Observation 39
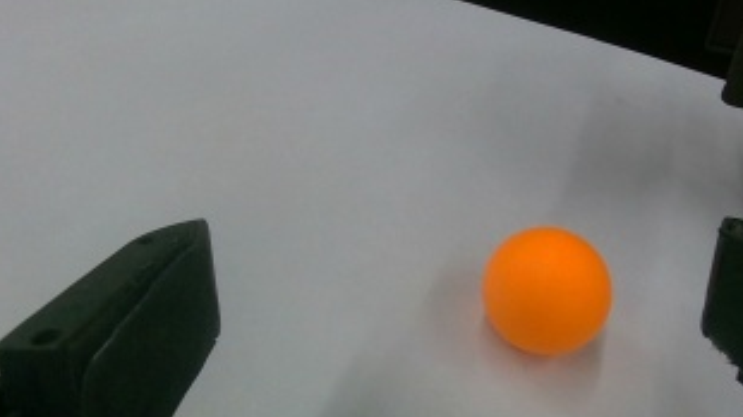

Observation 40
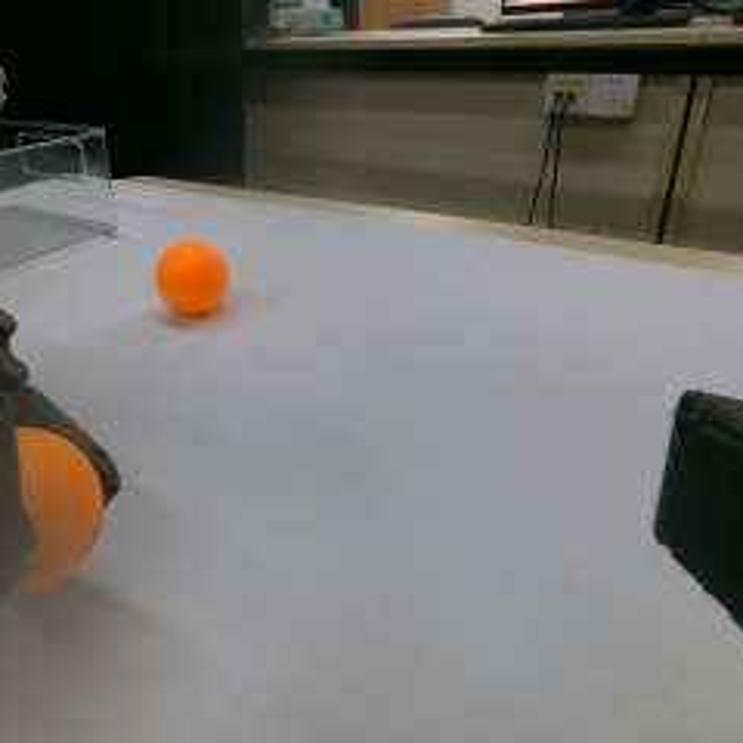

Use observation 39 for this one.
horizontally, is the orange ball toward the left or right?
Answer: Right.
